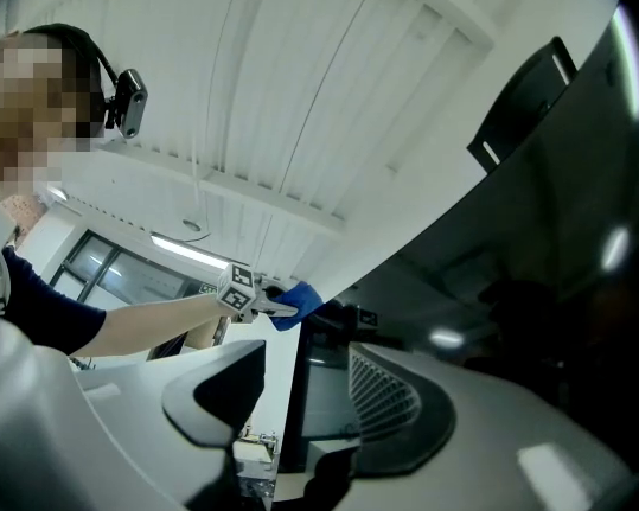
Can you tell how far point [302, 98] is from the camera?
Answer:
0.95 m
Which is the more distant of point [195, 136] and point [274, 275]?
Answer:
point [274, 275]
Estimate how far from the lens point [147, 281] is.
Answer:
2.33 m
What's farther from the viewpoint: point [256, 267] or point [285, 154]?
Answer:
point [256, 267]
